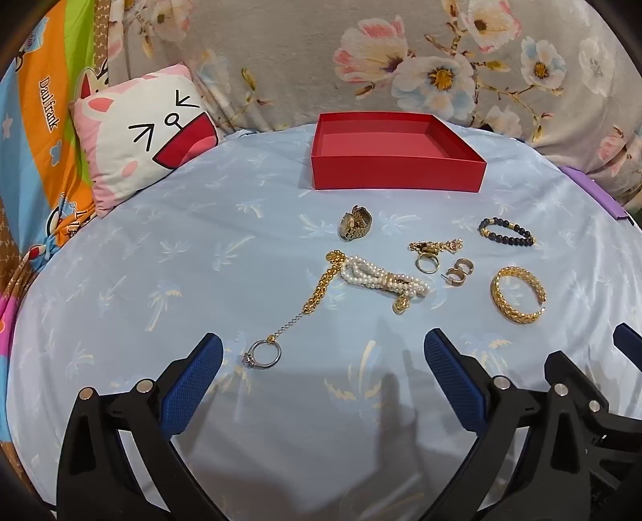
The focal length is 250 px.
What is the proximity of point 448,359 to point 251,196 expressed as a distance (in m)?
0.303

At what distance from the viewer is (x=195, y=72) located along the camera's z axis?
1.569ft

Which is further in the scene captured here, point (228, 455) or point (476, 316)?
point (476, 316)

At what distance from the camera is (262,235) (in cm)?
24.5

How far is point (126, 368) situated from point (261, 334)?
120 mm

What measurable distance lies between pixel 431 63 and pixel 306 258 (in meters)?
0.563

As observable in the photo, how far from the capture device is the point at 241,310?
0.176 metres

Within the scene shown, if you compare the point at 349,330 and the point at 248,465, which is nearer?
the point at 248,465

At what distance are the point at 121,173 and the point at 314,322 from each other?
50.5 cm

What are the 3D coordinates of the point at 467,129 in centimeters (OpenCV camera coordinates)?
(37.4, -33.6, 48.5)

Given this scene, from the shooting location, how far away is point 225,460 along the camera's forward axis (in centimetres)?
9.5

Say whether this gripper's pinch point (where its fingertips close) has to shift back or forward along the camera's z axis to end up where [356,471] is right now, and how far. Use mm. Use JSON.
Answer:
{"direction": "back", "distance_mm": 40}

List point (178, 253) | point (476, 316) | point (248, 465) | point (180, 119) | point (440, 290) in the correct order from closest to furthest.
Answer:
point (248, 465) < point (476, 316) < point (440, 290) < point (178, 253) < point (180, 119)

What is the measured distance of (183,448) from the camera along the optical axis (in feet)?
0.317

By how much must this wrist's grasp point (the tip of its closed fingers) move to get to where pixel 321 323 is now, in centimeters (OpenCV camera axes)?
(0.0, 0.8, 3.3)

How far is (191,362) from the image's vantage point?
83 millimetres

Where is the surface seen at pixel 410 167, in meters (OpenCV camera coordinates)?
(0.113, -0.118, 0.283)

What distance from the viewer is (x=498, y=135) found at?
44.5 centimetres

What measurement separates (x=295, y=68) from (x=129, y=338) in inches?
24.24

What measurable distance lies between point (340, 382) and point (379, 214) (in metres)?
0.186

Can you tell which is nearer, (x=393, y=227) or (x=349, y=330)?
(x=349, y=330)

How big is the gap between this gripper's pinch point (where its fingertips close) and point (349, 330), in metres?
0.035

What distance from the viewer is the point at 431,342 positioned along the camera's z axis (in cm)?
10.4

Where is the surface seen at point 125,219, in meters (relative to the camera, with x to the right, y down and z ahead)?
(-0.341, -0.071, 0.325)

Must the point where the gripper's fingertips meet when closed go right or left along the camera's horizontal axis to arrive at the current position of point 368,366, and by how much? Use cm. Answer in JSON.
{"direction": "right", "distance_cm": 2.9}

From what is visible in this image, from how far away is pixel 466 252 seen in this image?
0.205m

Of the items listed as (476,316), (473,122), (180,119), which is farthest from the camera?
(473,122)
